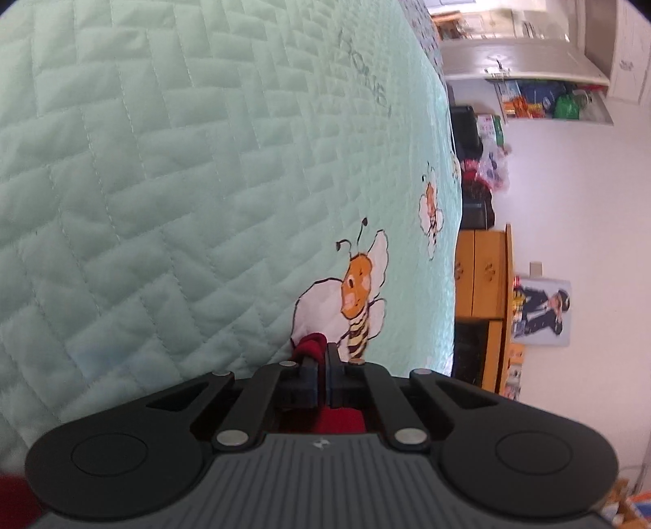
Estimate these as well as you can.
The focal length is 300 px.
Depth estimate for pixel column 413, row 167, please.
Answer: ~0.388 m.
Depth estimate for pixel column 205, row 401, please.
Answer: ~0.073 m.
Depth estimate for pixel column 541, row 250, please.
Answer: ~1.465 m.
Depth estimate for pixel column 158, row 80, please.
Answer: ~0.082 m.
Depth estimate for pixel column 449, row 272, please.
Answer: ~0.635 m.
